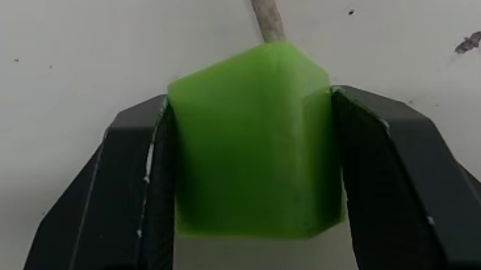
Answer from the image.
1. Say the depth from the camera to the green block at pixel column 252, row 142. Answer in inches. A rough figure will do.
3
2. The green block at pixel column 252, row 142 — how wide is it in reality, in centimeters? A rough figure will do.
3
